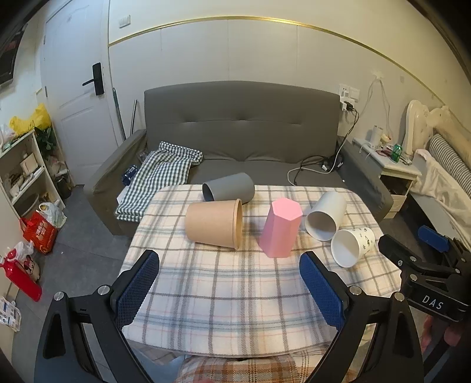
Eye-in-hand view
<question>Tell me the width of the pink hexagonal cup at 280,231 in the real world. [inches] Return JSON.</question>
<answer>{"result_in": 2.2}</answer>
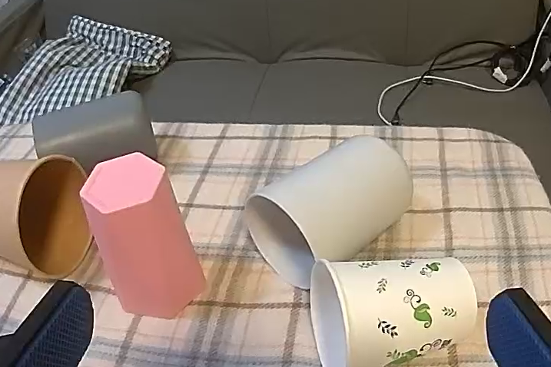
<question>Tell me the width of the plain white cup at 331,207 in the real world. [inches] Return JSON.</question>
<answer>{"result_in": 2.6}</answer>
